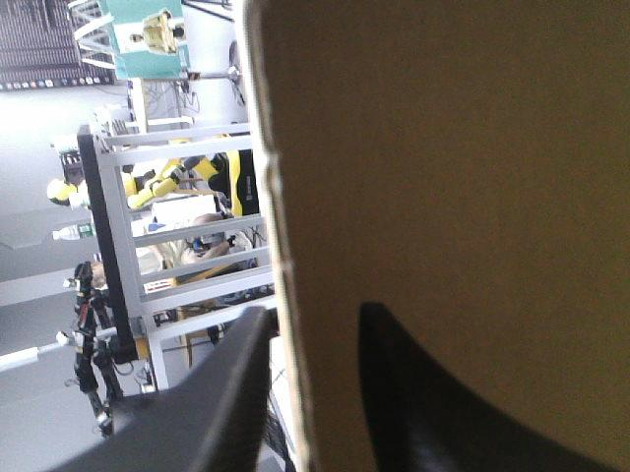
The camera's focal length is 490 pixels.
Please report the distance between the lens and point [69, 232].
207.0 centimetres.
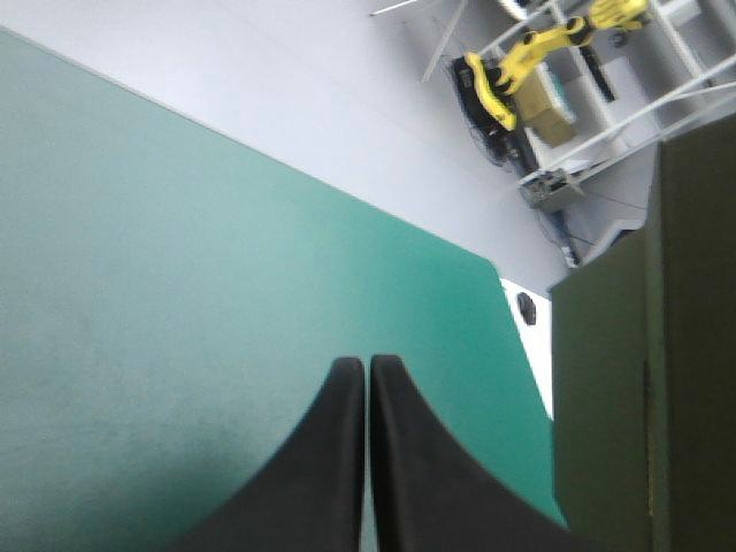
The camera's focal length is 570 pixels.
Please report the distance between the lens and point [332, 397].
9.9 centimetres.
